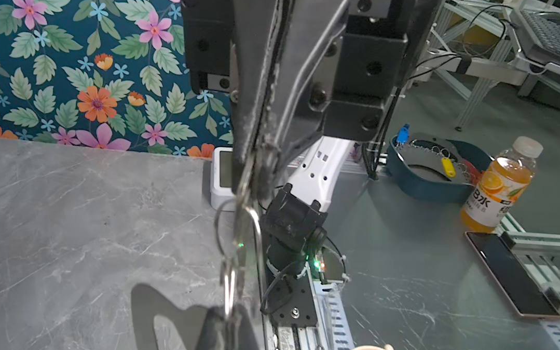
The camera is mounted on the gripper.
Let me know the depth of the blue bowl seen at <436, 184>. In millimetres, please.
That's 808 mm.
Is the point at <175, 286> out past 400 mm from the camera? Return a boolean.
true
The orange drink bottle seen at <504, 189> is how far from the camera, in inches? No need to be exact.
The camera is 29 in from the orange drink bottle seen at <504, 189>.
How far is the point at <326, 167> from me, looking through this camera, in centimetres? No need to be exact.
It's about 52 cm away.
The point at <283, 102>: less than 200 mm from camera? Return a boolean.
true
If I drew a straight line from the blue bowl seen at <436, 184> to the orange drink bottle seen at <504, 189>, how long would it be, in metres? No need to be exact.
Best guess: 0.12 m.
